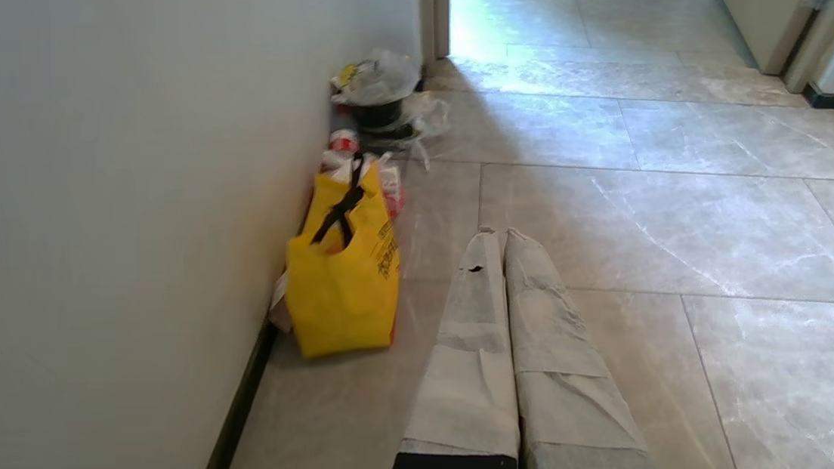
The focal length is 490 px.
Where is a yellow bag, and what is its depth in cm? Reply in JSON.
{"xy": [351, 239], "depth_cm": 70.9}
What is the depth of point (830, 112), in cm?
148.0
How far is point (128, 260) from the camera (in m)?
0.523
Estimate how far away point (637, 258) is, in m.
1.048
